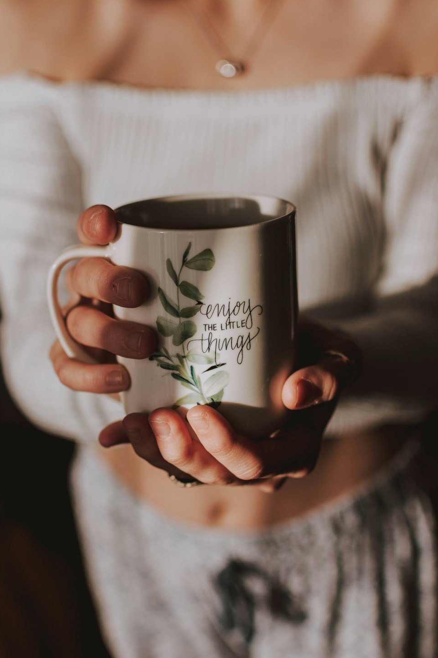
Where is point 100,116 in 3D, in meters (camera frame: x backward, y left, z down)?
(-0.75, 0.16, -0.29)

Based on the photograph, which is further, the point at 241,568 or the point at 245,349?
the point at 241,568

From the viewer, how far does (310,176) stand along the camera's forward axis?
2.46 ft

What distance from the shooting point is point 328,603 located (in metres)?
0.76

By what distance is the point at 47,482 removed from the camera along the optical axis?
4.94 feet

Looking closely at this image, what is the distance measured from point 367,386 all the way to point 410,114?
1.25 ft

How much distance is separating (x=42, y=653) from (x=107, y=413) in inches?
34.2

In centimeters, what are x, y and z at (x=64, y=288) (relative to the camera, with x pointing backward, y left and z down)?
(-67, 19, -5)

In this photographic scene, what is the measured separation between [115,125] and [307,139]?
0.26 metres

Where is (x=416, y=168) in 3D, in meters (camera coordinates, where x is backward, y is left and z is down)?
(-0.73, -0.26, -0.21)

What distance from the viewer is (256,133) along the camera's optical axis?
0.76m

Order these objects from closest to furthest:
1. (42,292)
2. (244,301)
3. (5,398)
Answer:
(244,301), (42,292), (5,398)

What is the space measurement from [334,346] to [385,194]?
1.25ft

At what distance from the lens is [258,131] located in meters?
0.75

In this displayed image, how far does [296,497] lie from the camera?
2.45 ft

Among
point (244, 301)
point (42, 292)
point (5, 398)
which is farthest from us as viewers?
point (5, 398)

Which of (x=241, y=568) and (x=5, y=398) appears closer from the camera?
(x=241, y=568)

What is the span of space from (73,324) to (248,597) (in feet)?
1.70

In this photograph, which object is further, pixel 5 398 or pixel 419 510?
pixel 5 398

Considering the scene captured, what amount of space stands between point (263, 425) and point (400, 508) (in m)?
0.49

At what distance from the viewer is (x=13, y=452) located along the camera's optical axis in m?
1.48

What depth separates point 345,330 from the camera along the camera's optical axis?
2.08 feet

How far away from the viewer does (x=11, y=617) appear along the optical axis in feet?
3.64
